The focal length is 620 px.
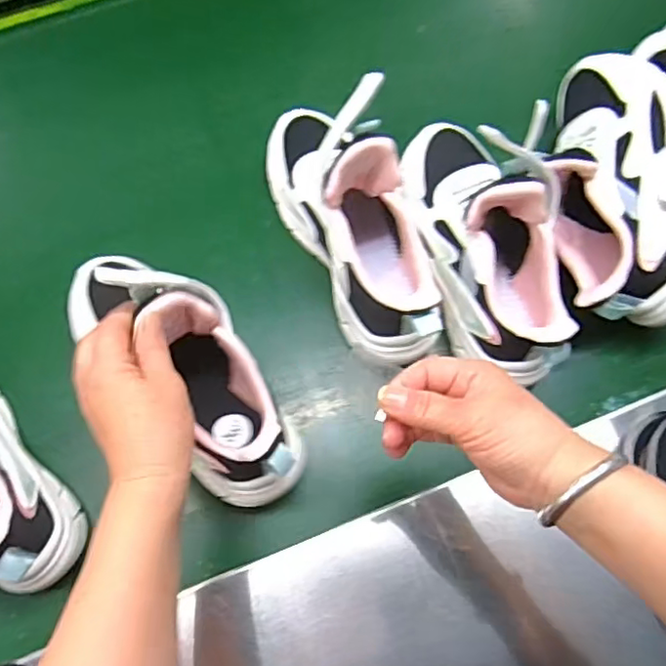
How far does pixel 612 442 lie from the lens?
47.4 centimetres

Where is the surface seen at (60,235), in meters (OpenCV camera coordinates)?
(-0.249, -0.086, 0.572)

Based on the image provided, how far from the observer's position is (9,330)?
55.8cm

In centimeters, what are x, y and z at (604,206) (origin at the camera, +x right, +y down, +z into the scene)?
(20.1, -9.2, 47.4)

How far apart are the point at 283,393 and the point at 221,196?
0.634 feet

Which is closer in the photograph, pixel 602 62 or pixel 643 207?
pixel 643 207

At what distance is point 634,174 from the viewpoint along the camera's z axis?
0.490 meters

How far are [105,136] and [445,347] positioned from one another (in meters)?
0.366

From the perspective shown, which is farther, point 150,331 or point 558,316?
point 558,316

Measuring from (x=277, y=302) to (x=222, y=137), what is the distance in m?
0.171

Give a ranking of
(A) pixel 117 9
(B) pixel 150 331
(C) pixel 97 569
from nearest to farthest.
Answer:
1. (C) pixel 97 569
2. (B) pixel 150 331
3. (A) pixel 117 9

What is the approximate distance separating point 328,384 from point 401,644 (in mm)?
213

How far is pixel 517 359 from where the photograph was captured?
0.477m

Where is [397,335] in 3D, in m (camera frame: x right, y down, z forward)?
(0.050, 0.004, 0.481)

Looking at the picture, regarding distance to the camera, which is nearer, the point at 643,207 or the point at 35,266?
the point at 643,207

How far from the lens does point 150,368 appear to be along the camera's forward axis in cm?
36.7

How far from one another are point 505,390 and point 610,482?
69mm

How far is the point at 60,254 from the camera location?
1.867ft

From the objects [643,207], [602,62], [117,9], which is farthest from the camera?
[117,9]

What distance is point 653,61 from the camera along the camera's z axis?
53.8 centimetres

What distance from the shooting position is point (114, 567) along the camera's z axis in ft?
1.002

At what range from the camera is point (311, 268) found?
56.0cm

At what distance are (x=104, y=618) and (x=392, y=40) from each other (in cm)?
56.5
